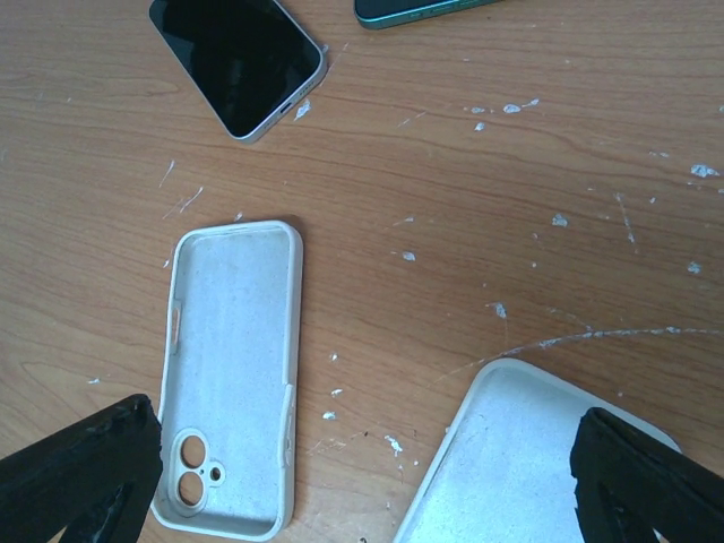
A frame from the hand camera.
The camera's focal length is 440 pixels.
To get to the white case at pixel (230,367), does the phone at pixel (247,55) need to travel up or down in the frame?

down

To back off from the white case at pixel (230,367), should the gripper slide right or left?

right

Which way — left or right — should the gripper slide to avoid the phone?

right

